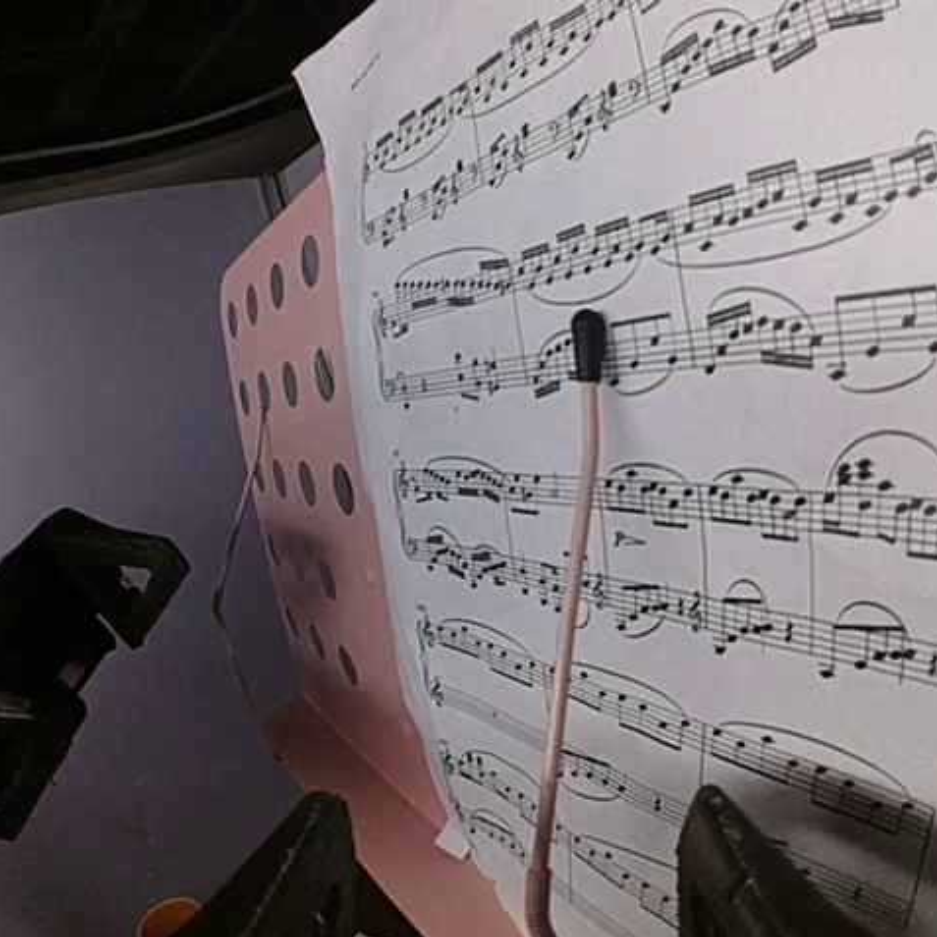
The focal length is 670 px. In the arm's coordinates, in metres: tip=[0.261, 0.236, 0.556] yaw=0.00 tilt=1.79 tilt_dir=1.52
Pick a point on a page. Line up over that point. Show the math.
Page: at (831, 215)
Going straight down, the gripper lands at: (548, 913)
Gap right in the image ≈ 0.066 m
Gap up in the image ≈ 0.004 m
Image right, in the arm's axes = (cos(yaw), sin(yaw)) = (cos(0.00), sin(0.00)) = (1.000, 0.000)
Image up, in the arm's axes = (-sin(yaw), cos(yaw)) = (0.000, 1.000)
Move = gap right × image right + gap up × image up = 0.066 × (1.000, 0.000) + 0.004 × (0.000, 1.000) = (0.066, 0.004) m
Target = tip + move = (0.261, 0.236) + (0.066, 0.004) = (0.327, 0.240) m
Distance to move = √(0.066² + 0.004²) = 0.066 m
Lined up before moving (within 0.02 m)? 0.066 ≥ 0.02, so no
